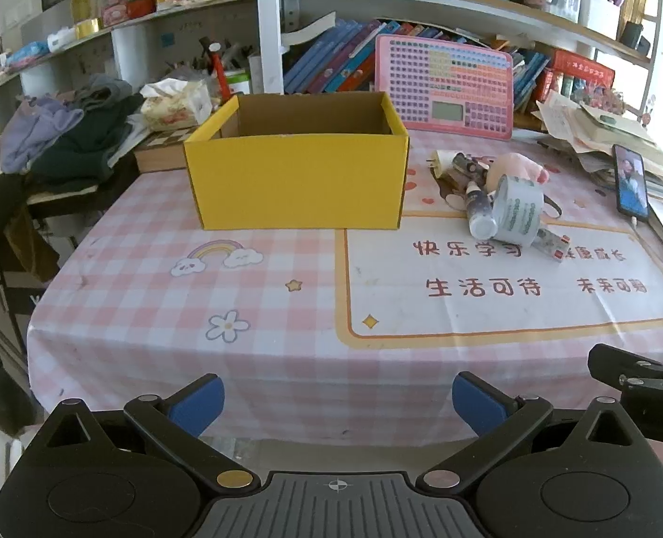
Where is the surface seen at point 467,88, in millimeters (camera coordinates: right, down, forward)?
(289, -397, 656)

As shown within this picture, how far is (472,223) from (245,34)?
0.847 metres

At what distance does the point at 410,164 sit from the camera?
554 mm

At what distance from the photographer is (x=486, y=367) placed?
277 mm

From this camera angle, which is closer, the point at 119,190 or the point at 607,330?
the point at 607,330

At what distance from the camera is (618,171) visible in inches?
18.95

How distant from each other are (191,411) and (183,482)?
0.183 ft

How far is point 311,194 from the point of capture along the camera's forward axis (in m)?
0.382

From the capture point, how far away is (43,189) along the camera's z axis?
20.31 inches

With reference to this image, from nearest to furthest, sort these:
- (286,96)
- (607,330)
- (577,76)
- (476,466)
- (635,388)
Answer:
(476,466), (635,388), (607,330), (286,96), (577,76)

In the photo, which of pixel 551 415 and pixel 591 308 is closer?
pixel 551 415

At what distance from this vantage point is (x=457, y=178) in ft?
1.547

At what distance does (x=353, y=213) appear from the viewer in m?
0.398

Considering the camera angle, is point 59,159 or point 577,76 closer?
point 59,159

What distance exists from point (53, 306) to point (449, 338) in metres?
0.435

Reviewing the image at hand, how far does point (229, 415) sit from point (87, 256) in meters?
0.284

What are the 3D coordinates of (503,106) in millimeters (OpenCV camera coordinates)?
(377, -368, 663)

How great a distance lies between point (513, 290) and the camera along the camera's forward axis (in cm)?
33.7

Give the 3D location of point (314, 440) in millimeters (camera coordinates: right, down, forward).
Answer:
(-19, 182, 346)

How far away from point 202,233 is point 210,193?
57 mm

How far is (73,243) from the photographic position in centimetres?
96.9

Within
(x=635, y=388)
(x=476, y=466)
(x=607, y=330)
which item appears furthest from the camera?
(x=607, y=330)

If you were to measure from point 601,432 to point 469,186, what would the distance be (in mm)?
443
